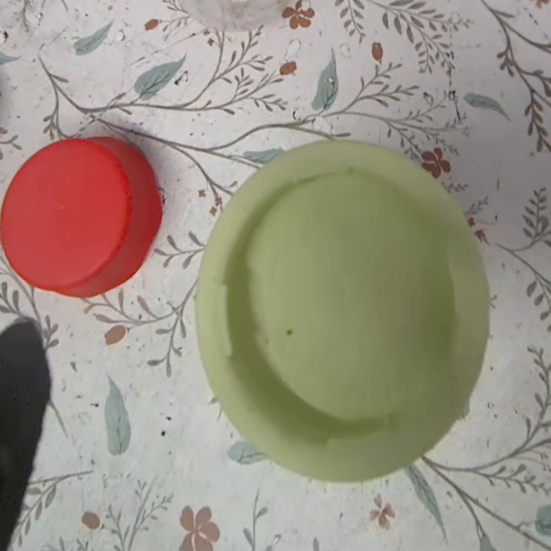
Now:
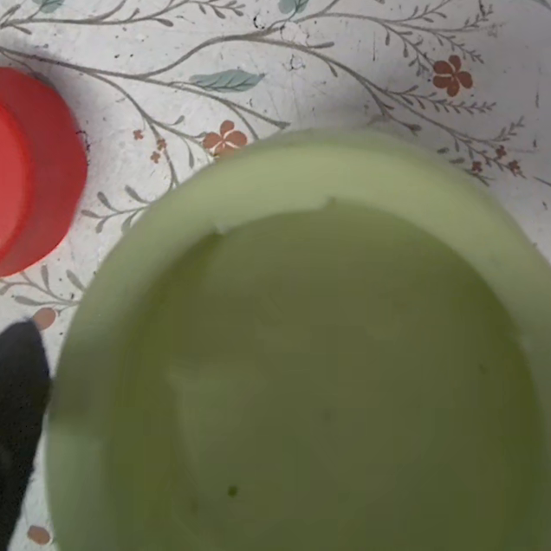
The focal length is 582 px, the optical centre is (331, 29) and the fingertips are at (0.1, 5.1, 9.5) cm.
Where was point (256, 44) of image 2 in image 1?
[294, 131]
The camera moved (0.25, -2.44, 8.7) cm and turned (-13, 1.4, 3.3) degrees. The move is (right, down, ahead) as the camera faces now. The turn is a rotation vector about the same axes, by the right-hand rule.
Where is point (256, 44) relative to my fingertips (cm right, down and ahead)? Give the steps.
Match in image 1: (294, 131)
Lens distortion: small, but non-square pixels can throw off triangulation
Depth ≈ 22.5 cm
Right of the camera = (x - centre x) * depth / focal length = (256 - 331) * 22.5 / 582 = -2.9 cm
Down from the camera = (y - centre y) * depth / focal length = (44 - 29) * 22.5 / 582 = 0.6 cm
From the fingertips = (right, down, depth) - fingertips = (-2.9, 0.6, 22.5) - (0.1, 5.1, 9.5) = (-3.0, -4.5, 13.0) cm
Would the fingertips close on that exact spot? no
